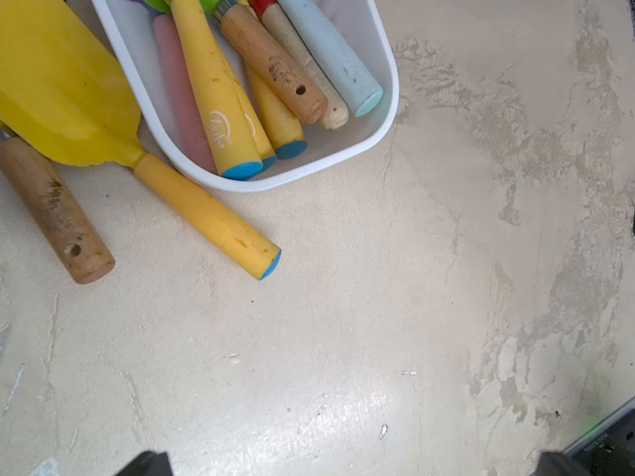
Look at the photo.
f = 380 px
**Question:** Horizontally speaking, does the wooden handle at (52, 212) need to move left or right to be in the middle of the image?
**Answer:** right

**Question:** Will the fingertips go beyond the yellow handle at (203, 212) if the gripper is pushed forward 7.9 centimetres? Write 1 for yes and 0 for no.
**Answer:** 0

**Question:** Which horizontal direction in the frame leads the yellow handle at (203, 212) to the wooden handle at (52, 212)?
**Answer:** left

